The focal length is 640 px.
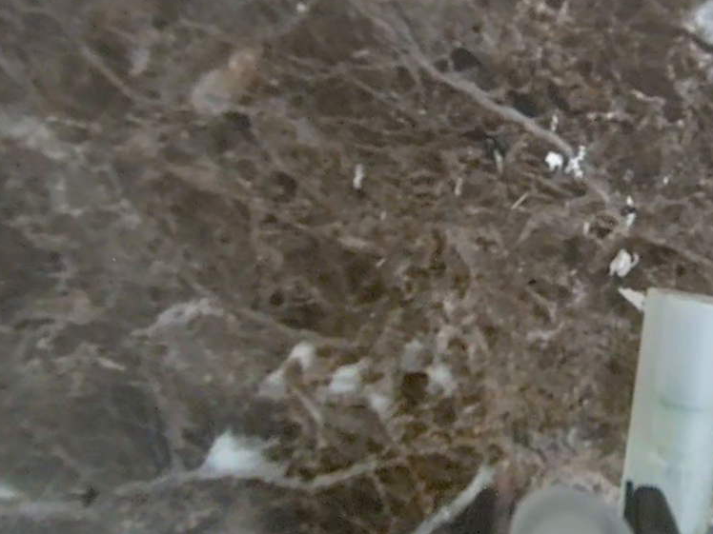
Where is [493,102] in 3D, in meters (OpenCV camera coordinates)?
(0.023, -0.026, 0.106)

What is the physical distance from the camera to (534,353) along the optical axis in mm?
111

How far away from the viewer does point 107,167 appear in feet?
0.372

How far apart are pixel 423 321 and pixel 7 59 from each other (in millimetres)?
72

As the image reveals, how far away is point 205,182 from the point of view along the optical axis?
11.2 centimetres

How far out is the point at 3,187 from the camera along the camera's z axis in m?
0.115

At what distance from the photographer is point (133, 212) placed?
0.114m

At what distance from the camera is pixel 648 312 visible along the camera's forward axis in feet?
0.334

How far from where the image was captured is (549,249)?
4.26 inches

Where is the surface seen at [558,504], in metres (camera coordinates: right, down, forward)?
(0.024, 0.027, 0.078)

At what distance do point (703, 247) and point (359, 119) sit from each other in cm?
6.5

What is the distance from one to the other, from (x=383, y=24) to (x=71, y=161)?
0.165ft

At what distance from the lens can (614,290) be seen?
10.8 centimetres

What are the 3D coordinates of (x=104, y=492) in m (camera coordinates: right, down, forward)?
(-0.035, 0.030, 0.119)

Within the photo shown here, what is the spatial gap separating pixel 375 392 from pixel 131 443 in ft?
0.118

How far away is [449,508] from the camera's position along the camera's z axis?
0.115 metres

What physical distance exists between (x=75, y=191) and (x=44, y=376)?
0.026m

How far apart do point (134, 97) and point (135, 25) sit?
10 mm
